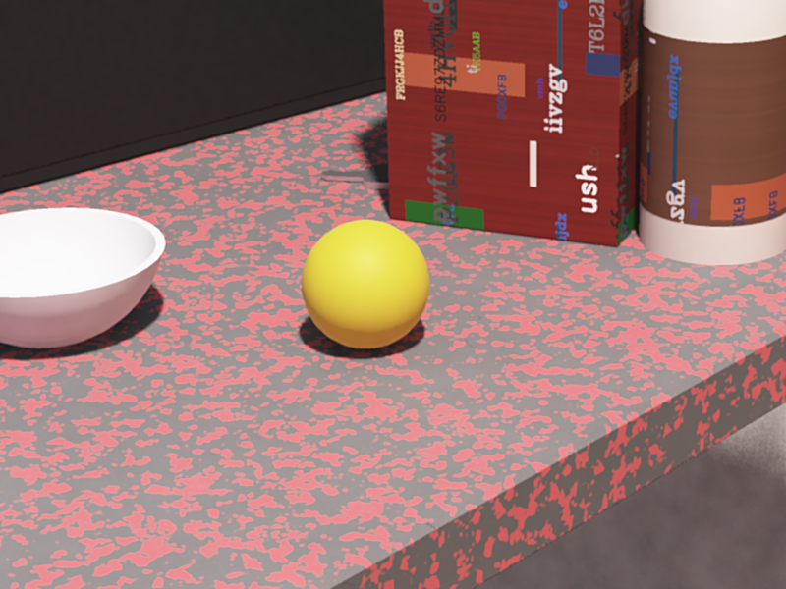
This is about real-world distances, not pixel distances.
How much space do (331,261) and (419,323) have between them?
2.09 inches

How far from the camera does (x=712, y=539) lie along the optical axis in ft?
5.034

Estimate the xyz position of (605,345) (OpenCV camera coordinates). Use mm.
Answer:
(71, 17, 723)

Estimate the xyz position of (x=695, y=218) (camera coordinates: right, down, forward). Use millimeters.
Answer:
(109, -27, 781)

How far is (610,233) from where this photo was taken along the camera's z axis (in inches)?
31.61

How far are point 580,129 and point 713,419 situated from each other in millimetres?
135

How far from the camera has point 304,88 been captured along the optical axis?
958mm

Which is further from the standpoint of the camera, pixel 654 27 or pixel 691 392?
pixel 654 27

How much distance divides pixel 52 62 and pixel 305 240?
13.4 cm

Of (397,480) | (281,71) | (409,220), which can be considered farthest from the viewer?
(281,71)

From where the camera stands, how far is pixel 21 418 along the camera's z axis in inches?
26.89

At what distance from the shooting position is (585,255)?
798 mm

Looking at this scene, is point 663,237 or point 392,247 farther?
point 663,237

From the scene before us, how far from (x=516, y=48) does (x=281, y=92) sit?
7.29 inches

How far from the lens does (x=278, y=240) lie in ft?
2.696

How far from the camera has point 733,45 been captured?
2.474ft

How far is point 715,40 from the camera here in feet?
2.475
